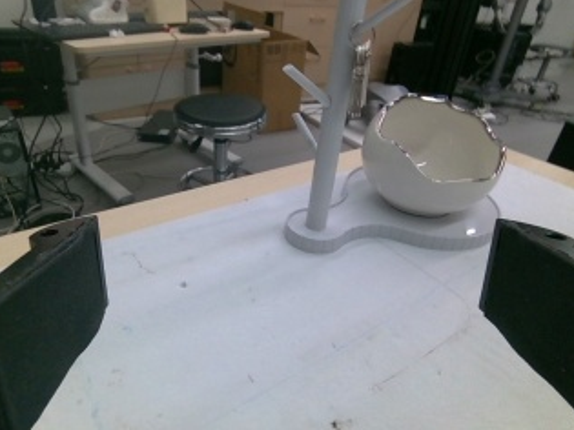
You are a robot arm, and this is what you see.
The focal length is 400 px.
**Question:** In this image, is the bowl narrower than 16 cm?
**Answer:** Yes

